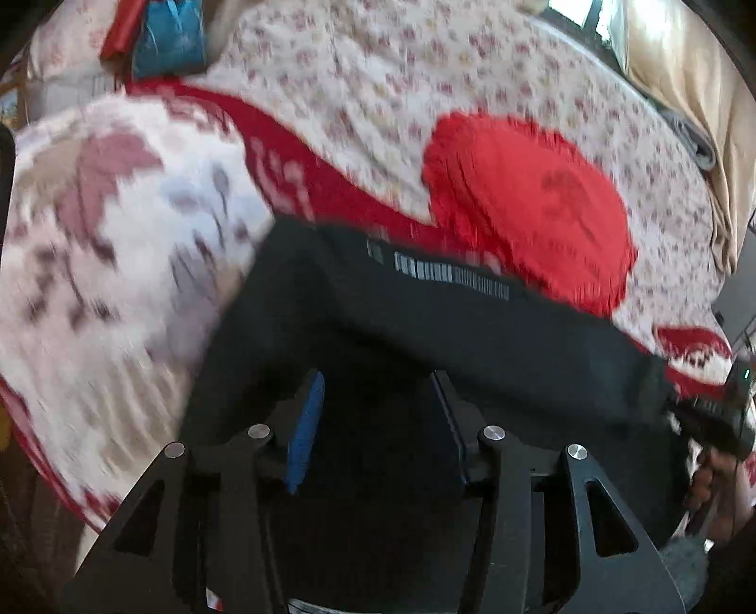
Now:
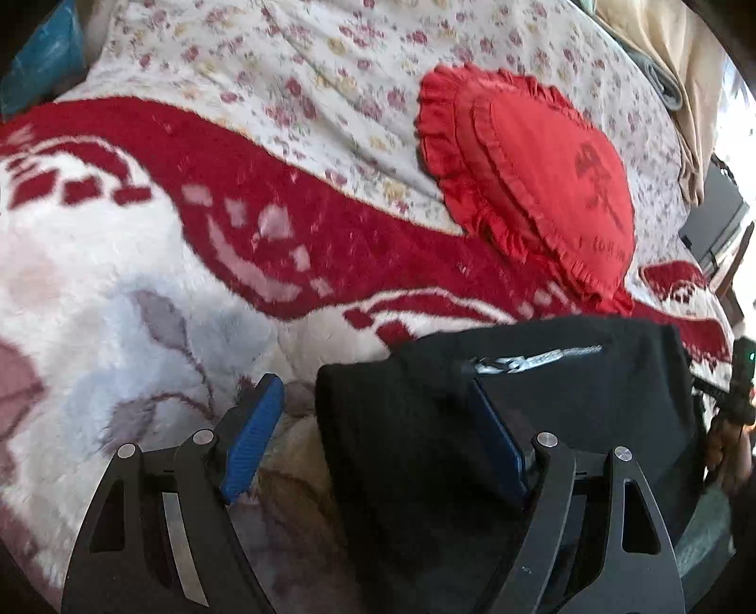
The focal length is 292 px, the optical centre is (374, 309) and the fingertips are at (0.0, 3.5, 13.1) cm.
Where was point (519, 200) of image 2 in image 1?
[478, 202]
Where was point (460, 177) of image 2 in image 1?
[444, 188]
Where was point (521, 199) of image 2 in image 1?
[480, 201]
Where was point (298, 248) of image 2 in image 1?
[303, 190]
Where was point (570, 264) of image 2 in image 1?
[520, 253]
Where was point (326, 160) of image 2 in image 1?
[350, 162]
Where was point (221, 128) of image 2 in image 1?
[289, 129]
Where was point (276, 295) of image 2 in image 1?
[280, 207]
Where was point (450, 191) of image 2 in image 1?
[436, 198]
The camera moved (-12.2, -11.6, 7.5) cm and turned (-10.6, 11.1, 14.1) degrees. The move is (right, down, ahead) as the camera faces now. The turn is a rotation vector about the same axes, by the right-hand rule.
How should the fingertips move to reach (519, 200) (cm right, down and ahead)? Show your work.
In image 1: (478, 202)
Lens distortion: too large to triangulate
Depth ≈ 25.3 cm
Right of the camera ≈ 14.6 cm
Down from the camera ≈ -10.9 cm
Offset = (right, down, depth) − fingertips = (14.6, -10.9, 25.3) − (0.0, 3.5, 13.1) = (14.6, -14.4, 12.2) cm
Is that point where the fingertips would close? no
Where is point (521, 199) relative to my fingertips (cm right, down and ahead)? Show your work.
In image 1: (480, 201)
Lens distortion: too large to triangulate
Depth ≈ 25.2 cm
Right of the camera ≈ 14.8 cm
Down from the camera ≈ -11.1 cm
Offset = (right, down, depth) − fingertips = (14.8, -11.1, 25.2) − (0.0, 3.5, 13.1) = (14.8, -14.6, 12.1) cm
Is that point where the fingertips would close? no
